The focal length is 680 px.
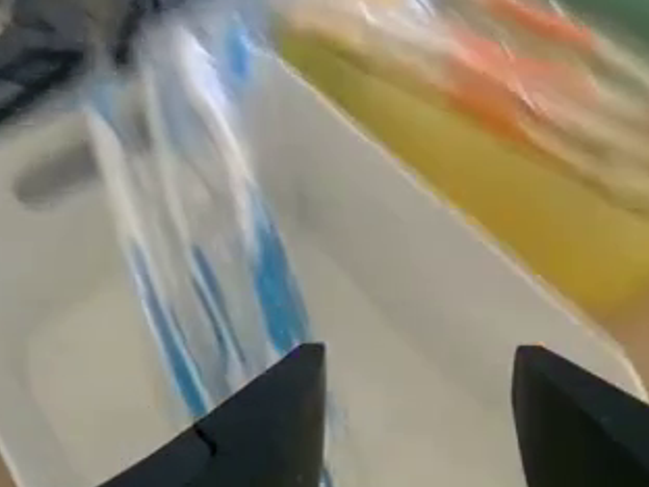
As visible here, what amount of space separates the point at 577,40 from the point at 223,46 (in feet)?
0.519

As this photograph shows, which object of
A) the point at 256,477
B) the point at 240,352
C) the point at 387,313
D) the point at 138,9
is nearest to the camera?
the point at 256,477

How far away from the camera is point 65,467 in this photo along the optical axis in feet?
0.771

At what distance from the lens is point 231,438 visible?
7.2 centimetres

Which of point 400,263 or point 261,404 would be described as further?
point 400,263

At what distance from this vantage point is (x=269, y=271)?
0.659ft

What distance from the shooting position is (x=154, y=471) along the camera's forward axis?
6.5 cm

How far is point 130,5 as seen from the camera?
1462 mm

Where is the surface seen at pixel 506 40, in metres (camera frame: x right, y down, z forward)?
(0.074, -0.083, 0.273)

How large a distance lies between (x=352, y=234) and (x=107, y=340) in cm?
10.5

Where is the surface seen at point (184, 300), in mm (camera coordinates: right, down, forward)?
(-40, 16, 195)

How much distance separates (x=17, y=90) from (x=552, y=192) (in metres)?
1.683

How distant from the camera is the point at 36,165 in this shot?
228 millimetres

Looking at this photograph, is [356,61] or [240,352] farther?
[356,61]

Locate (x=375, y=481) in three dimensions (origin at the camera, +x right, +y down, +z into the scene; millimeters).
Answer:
(17, 80, 223)

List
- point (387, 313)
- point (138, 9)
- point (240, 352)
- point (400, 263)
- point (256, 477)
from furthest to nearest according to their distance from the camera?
point (138, 9)
point (387, 313)
point (400, 263)
point (240, 352)
point (256, 477)

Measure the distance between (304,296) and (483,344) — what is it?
0.083 meters

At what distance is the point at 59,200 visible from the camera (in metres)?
0.242

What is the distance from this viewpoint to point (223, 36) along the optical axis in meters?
0.227

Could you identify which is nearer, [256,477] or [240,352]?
[256,477]

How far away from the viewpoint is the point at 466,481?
8.71 inches

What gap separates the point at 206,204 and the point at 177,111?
0.033m

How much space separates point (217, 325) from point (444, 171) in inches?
4.47
